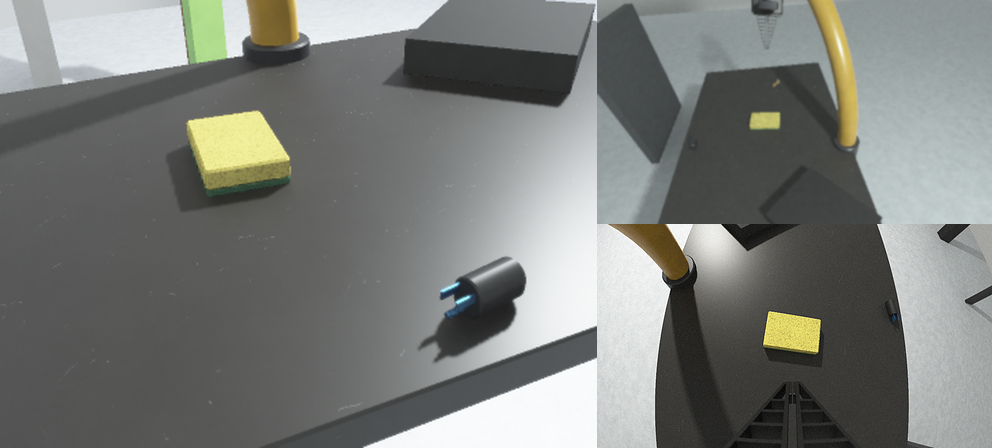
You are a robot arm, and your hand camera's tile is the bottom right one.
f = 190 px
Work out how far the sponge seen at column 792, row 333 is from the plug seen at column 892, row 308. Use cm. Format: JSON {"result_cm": 26.6}
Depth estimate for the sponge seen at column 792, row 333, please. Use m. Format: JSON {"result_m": 0.384}
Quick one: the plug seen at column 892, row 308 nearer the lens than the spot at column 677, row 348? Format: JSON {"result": false}
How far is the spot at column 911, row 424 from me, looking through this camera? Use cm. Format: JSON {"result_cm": 133.0}
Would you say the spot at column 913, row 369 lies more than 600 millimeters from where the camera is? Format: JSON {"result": true}
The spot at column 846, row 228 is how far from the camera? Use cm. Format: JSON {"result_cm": 52.4}
